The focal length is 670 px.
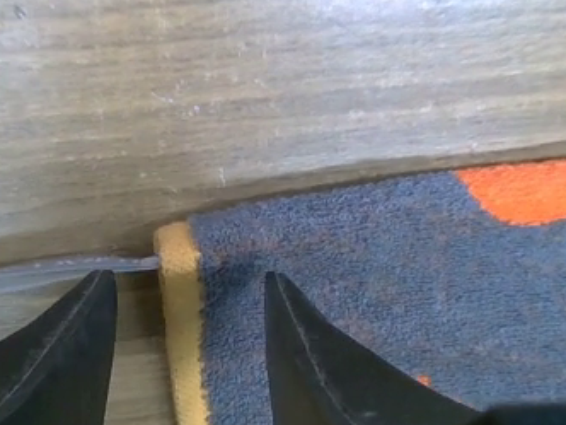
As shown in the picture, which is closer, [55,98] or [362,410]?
[362,410]

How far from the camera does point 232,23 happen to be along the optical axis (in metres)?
0.16

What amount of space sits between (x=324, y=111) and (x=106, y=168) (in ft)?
0.18

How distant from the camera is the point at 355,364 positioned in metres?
0.09

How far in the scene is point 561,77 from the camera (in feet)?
0.59

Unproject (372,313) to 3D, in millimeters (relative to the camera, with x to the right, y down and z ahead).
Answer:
(23, 26, 180)

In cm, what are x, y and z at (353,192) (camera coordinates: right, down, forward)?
(1.8, -0.5, 17.2)

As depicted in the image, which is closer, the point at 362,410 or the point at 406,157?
the point at 362,410

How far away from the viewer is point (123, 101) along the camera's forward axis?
154mm

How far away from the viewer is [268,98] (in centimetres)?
16.2

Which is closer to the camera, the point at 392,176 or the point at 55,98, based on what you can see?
the point at 55,98

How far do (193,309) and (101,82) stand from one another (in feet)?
0.20

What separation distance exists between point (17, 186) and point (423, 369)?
11.7cm

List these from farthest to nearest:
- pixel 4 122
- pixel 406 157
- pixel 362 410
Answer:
pixel 406 157 > pixel 4 122 > pixel 362 410

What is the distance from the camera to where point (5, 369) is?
8.8 cm

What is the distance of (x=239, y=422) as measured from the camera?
17.9cm

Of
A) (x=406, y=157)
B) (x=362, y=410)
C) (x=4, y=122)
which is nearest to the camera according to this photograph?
(x=362, y=410)

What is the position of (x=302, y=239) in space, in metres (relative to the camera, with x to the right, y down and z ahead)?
(0.005, 0.007, 0.171)

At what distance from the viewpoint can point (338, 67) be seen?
0.540 ft

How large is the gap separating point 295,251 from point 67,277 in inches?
2.27

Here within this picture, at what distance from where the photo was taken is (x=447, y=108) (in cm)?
17.4
